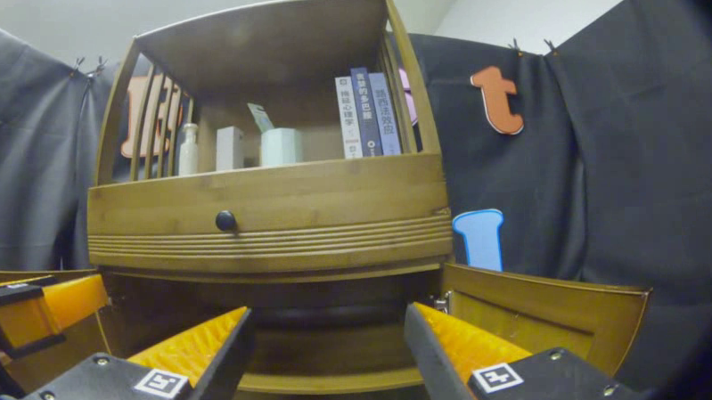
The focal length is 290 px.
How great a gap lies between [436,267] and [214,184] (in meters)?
0.306

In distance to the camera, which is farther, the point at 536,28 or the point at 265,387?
the point at 536,28

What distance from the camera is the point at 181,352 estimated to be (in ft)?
0.283

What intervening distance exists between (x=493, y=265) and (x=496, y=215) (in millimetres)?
164

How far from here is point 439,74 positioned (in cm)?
86.8

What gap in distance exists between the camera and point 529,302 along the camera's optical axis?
189 millimetres

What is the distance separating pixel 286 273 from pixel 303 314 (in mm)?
367

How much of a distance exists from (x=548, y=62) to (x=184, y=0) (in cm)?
244.8

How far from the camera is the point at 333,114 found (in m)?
0.768

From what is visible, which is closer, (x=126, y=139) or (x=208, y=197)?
(x=208, y=197)

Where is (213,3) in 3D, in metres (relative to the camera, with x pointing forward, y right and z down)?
(1.557, -1.081, -1.783)

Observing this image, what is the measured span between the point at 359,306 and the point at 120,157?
0.849 m

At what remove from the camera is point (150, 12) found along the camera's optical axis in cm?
132.9

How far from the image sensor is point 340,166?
35.0 cm

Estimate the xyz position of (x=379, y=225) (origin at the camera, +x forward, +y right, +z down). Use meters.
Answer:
(0.337, 0.028, 0.035)

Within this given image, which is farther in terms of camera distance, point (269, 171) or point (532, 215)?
point (532, 215)

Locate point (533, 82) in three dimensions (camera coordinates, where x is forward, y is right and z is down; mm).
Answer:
(887, 713, -508)

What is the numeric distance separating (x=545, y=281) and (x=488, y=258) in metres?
0.632

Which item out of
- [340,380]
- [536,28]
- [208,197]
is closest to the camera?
[208,197]

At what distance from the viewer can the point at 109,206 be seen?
0.319 m

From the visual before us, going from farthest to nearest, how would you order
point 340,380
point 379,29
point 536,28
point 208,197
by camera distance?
point 536,28, point 379,29, point 340,380, point 208,197

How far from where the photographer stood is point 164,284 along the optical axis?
503 millimetres

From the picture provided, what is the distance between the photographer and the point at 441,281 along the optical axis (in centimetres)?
35.4
